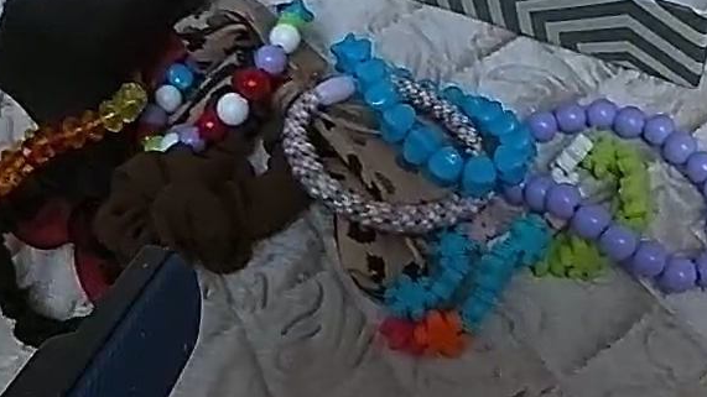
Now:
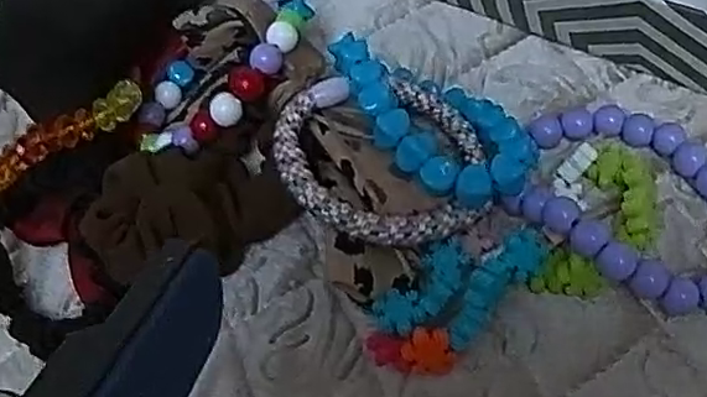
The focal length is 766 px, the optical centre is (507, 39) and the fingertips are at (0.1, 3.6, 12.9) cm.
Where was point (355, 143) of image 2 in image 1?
[361, 139]
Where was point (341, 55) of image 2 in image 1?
[344, 54]
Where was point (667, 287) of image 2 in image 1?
[666, 266]
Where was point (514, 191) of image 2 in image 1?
[516, 180]
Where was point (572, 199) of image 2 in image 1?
[572, 186]
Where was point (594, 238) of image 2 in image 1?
[595, 221]
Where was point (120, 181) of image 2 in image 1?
[130, 180]
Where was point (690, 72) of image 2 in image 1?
[676, 67]
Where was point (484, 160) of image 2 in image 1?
[486, 152]
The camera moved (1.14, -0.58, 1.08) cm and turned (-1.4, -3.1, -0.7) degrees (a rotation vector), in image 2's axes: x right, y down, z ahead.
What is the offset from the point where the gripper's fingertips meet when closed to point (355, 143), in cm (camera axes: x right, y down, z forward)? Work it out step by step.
In image 1: (361, 139)
Lens distortion: small
Without the rotation = (361, 139) rotated by (1.4, 3.1, 0.7) degrees = (403, 118)
Parallax in x = 403 - 355 = 48 px
Pixels from centre = 403 - 507 = -104 px
Depth = (focal length * move right - pixels from centre * move ahead) / parallax = (766 * 1.14 - (-104) * 1.08) / 48 = (873.24 - (-112.32)) / 48 = 985.56 / 48 = 20.5 cm
Right of the camera = (x - centre x) * depth / focal length = (355 - 507) * 20.5 / 766 = -4.1 cm
Down from the camera = (y - centre y) * depth / focal length = (143 - 39) * 20.5 / 766 = 2.8 cm
Offset = (right, down, depth) - fingertips = (-4.1, 2.8, 20.5) - (0.1, 3.6, 12.9) = (-4.2, -0.8, 7.6) cm
Between the fingers? no
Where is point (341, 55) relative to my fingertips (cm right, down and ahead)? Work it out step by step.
In image 1: (344, 54)
Lens distortion: small
Without the rotation = (344, 54) rotated by (1.4, 3.1, 0.7) degrees = (387, 34)
Parallax in x = 387 - 341 = 46 px
Pixels from centre = 387 - 507 = -120 px
Depth = (focal length * move right - pixels from centre * move ahead) / parallax = (766 * 1.14 - (-120) * 1.08) / 46 = (873.24 - (-129.6)) / 46 = 1002.84 / 46 = 21.8 cm
Right of the camera = (x - centre x) * depth / focal length = (341 - 507) * 21.8 / 766 = -4.7 cm
Down from the camera = (y - centre y) * depth / focal length = (55 - 39) * 21.8 / 766 = 0.5 cm
Offset = (right, down, depth) - fingertips = (-4.7, 0.5, 21.8) - (0.1, 3.6, 12.9) = (-4.8, -3.1, 8.9) cm
Between the fingers? no
